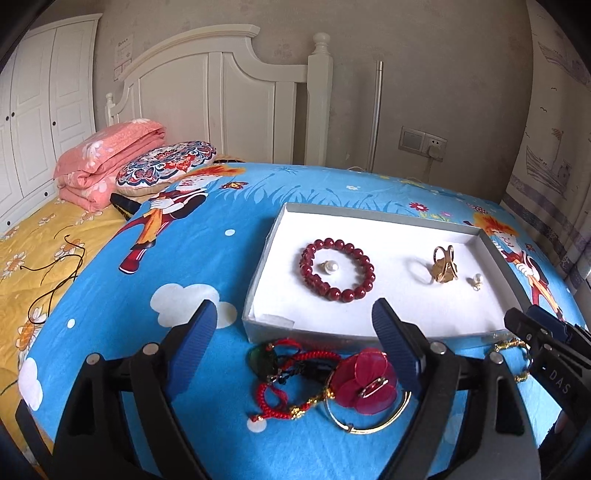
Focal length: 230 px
Q1. Where in the image do you see the shallow white tray, and how far from the camera (in inches)?
A1. (259, 281), 7.0 inches

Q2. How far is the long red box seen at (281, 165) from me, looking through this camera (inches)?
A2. No long red box visible

Q3. is the spot at pixel (261, 161) further away than 20 inches from cam
(yes/no)
A3. Yes

Q4. I want to know how far the wall socket is from the camera. Answer in inches.
A4. About 25.8 inches

